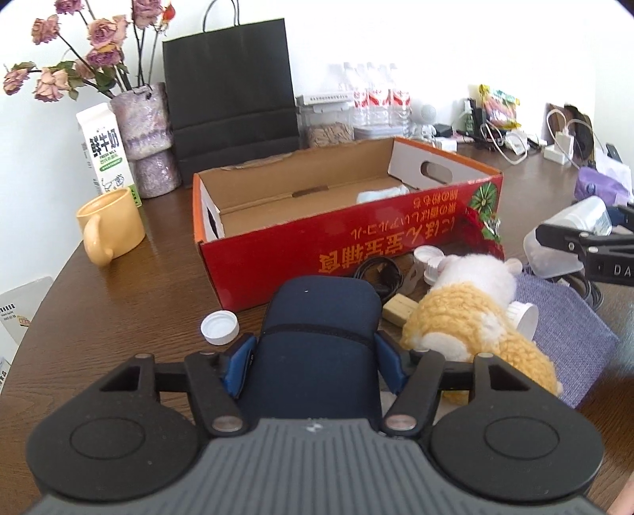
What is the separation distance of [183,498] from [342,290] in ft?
0.422

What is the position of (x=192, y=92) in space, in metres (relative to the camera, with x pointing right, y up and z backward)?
(-0.238, 0.335, -0.469)

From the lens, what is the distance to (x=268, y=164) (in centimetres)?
40.4

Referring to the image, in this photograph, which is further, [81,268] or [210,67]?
[210,67]

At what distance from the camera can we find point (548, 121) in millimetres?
822

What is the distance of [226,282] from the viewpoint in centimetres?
21.9

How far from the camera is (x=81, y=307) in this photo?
26.4 cm

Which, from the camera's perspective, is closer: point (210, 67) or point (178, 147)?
point (210, 67)

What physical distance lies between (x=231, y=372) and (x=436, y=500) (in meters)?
0.082

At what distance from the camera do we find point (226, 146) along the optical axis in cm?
54.5

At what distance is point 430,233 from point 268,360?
218mm

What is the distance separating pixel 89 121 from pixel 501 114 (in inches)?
43.64

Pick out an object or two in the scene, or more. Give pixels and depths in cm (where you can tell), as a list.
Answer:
- red cardboard box (317, 254): 23.6 cm
- purple mat (567, 317): 15.7 cm
- yellow-and-white plush toy (468, 313): 12.6 cm
- black cable (377, 273)
- yellow mug (113, 226): 32.8 cm
- white cap (220, 327): 21.5 cm

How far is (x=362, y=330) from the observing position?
0.135m

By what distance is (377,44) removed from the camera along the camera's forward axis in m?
0.591

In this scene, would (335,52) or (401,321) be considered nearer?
(401,321)

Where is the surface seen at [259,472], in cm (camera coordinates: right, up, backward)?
(-1.0, -3.9, -4.4)

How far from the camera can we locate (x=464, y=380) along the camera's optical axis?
87 mm
